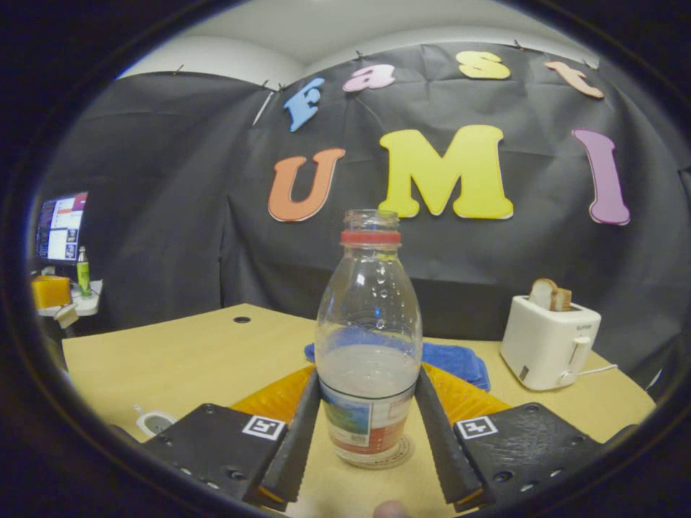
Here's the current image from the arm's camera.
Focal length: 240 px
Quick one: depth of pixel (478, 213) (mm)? About 450 mm
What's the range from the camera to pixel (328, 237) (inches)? About 25.6 in
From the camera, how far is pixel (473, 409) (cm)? About 6.7 cm
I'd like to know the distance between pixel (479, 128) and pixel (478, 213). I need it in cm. About 28.5 cm
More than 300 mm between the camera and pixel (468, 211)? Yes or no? Yes
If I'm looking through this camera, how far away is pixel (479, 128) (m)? About 0.440 m
